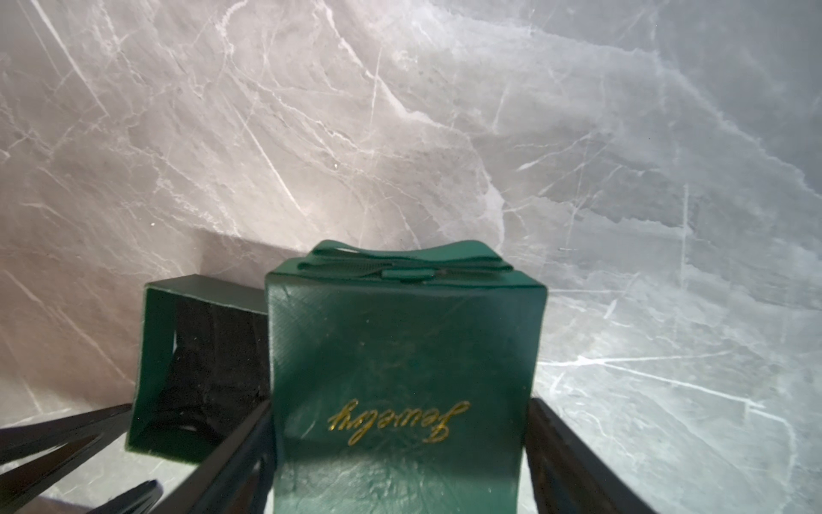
Q1. Please find the distance between the green lid located at column 401, row 346 and the gripper's fingertips.
A1. 2.4 cm

